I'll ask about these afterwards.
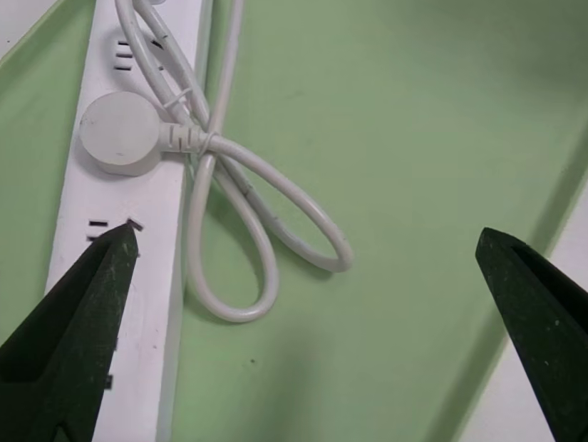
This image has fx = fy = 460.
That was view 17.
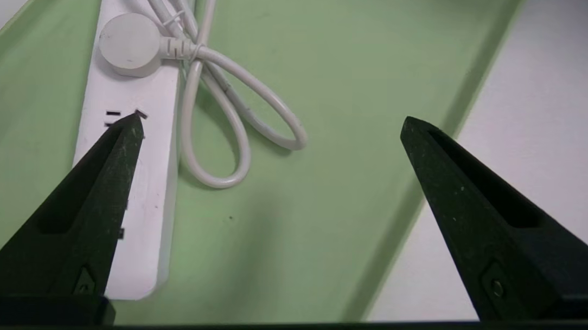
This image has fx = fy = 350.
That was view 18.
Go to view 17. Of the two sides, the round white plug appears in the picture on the left.
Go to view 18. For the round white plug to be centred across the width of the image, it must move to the right.
